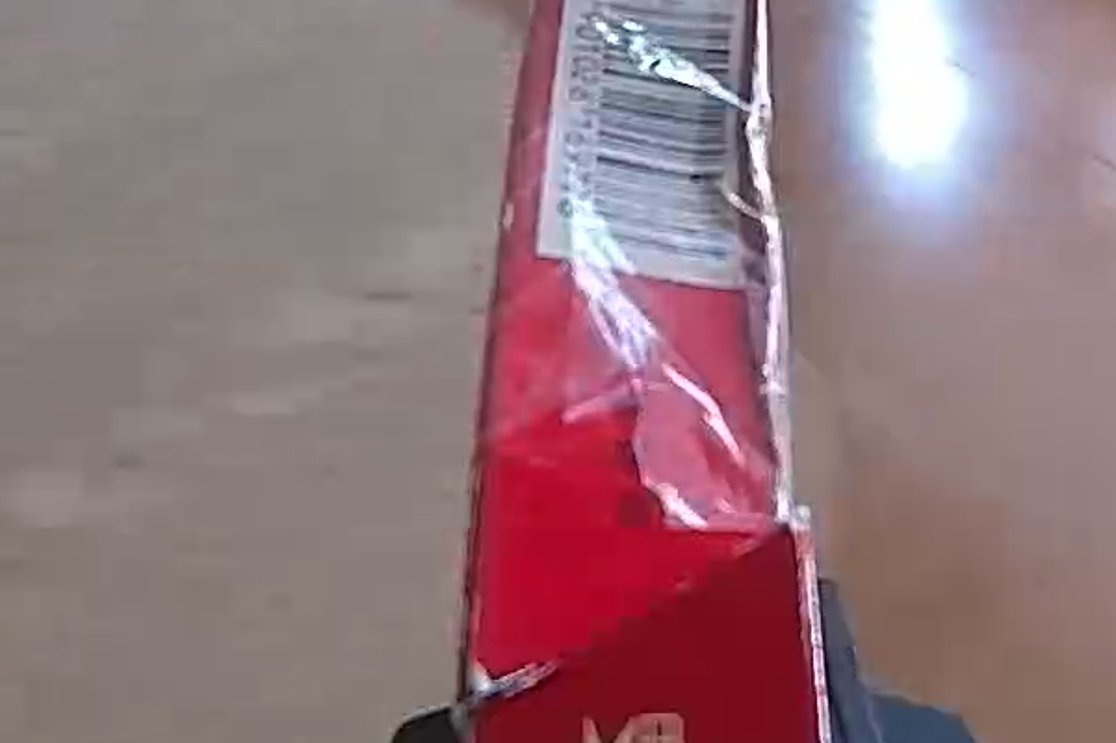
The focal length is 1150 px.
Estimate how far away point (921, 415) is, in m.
0.813
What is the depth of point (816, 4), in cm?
114.5
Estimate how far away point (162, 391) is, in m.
0.284
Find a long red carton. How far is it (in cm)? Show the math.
Pixel: (643, 433)
Edge pixels: (474, 434), (788, 428)
Apparent span = sqrt((788 - 474)**2 + (434 - 428)**2) = 314 px
Real span ~ 2.4 cm
Depth = focal length * real span / apparent span = 1150 * 2.4 / 314 = 8.8 cm
